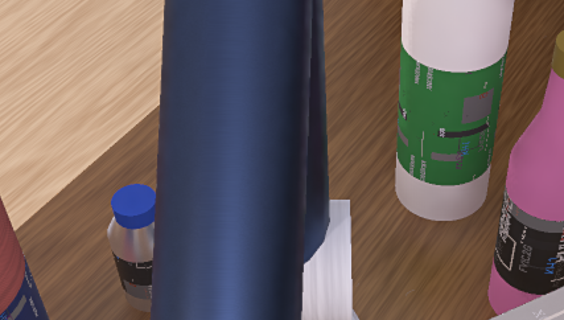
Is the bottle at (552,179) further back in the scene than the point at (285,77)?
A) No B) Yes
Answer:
B
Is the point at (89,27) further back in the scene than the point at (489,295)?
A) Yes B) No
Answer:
A
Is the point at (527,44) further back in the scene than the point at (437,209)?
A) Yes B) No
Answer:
A
